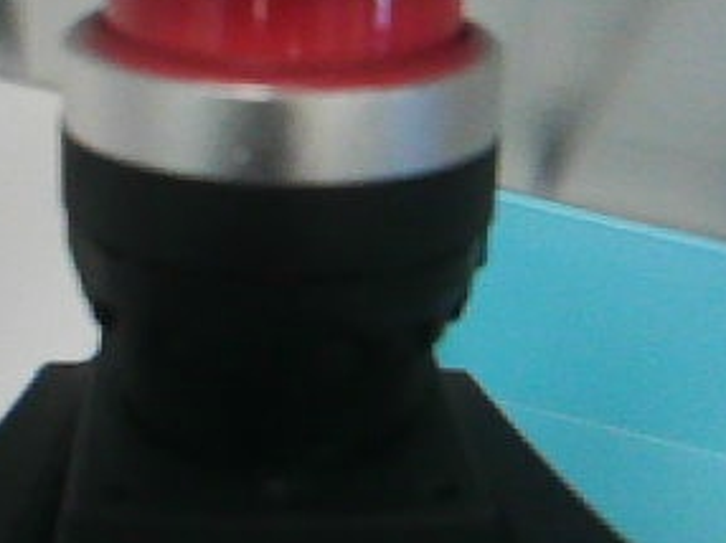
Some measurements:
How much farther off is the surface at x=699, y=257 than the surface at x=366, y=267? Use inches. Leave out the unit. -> 12.8
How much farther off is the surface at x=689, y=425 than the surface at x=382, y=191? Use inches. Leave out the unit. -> 15.4
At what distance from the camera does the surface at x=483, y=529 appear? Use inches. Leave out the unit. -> 3.4
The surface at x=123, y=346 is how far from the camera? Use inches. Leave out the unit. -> 3.5
